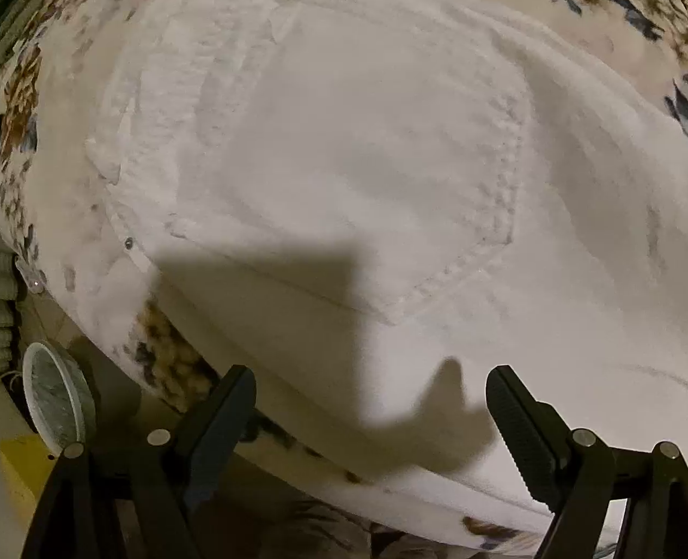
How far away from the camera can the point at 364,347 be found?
0.534 feet

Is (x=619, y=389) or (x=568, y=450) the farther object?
(x=619, y=389)

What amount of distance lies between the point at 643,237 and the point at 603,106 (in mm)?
81

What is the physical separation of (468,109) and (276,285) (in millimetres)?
135

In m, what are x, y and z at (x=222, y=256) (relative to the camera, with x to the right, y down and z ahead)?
(-0.066, -0.012, 0.173)

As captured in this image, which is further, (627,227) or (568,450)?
(627,227)

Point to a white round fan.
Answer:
(54,400)

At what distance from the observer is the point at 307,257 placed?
0.539ft

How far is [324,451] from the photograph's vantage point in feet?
0.593

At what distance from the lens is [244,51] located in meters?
0.161

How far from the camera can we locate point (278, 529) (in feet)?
1.610

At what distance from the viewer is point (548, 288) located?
14.7cm

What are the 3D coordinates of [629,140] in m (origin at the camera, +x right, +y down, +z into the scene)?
(0.163, -0.081, 0.127)

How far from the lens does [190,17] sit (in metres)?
0.162

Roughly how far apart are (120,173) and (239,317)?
129mm

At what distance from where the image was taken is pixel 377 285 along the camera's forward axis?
159 mm

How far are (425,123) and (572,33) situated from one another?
131 mm
